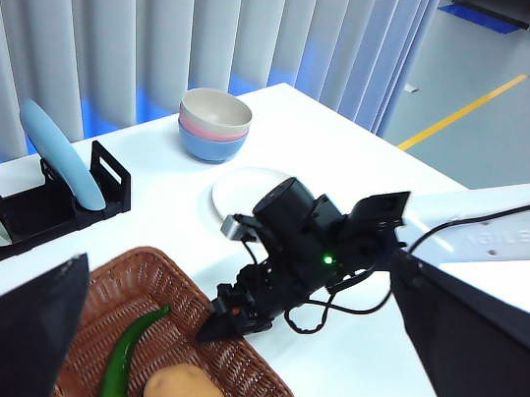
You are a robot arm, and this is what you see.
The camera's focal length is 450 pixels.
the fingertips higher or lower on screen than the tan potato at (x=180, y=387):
higher
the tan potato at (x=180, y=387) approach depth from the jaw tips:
24.7 cm
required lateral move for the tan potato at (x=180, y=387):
left
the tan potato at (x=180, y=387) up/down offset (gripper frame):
down 30.0 cm
